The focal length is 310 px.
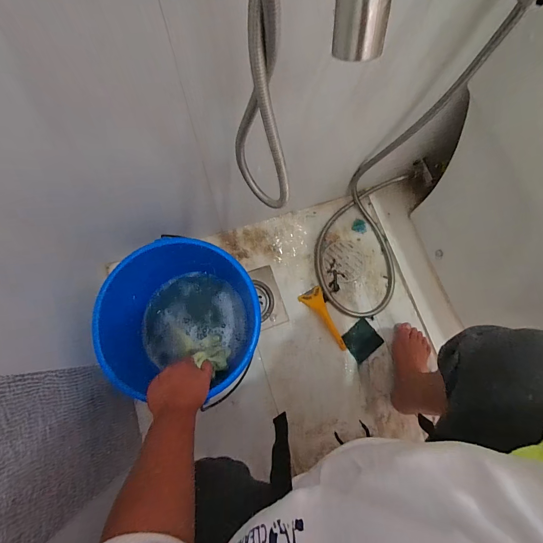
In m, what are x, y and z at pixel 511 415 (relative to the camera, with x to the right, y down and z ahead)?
(0.283, 0.170, 0.363)

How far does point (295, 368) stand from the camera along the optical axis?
0.733m

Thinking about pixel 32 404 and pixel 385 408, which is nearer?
pixel 32 404

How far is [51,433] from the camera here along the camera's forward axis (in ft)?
1.363

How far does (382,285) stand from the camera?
30.68 inches

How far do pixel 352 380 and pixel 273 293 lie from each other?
0.911 feet

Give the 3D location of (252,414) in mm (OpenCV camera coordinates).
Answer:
(-43, 318, 688)

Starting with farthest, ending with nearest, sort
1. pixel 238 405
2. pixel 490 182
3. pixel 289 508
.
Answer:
pixel 238 405, pixel 490 182, pixel 289 508

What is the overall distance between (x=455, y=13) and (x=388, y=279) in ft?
1.737

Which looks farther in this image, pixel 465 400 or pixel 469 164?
pixel 469 164

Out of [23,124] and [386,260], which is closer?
[23,124]

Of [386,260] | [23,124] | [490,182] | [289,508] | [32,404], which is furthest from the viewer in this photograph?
[386,260]

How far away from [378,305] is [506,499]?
61.4cm

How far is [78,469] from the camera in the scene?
0.431 metres

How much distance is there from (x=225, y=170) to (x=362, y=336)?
496mm

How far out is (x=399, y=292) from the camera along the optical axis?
77.5 cm

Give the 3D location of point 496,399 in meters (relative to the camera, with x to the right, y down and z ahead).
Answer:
(0.282, 0.160, 0.386)

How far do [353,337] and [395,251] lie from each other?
24.8 cm

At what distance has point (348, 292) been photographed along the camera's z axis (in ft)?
2.539

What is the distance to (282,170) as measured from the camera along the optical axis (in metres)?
0.389

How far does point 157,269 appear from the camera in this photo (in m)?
0.606

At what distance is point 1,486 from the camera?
32.3 cm

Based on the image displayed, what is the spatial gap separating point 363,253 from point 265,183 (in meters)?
0.375
